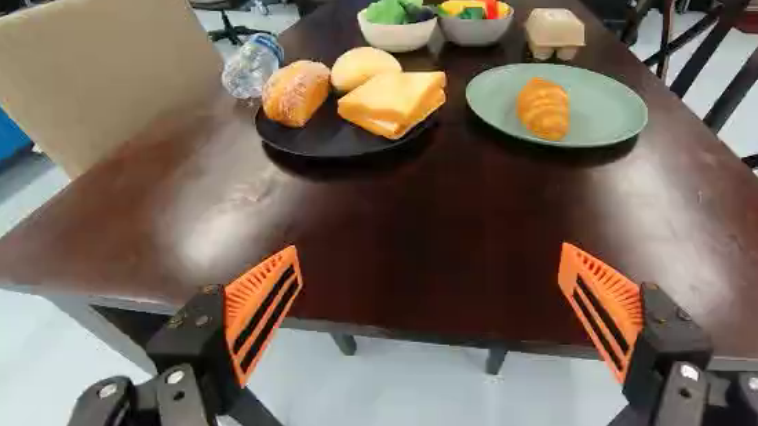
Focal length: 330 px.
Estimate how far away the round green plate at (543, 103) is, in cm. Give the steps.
True size ≈ 25.1 cm
Opposite edges: (465, 96), (646, 114)
Apparent size = √((646 - 465)² + (114 - 96)²) = 182 px
Depth = focal length × true size / apparent size = 330 × 25.1 / 182 = 45.5 cm
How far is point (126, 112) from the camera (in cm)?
66.6
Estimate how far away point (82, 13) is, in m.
0.57
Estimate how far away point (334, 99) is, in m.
0.51
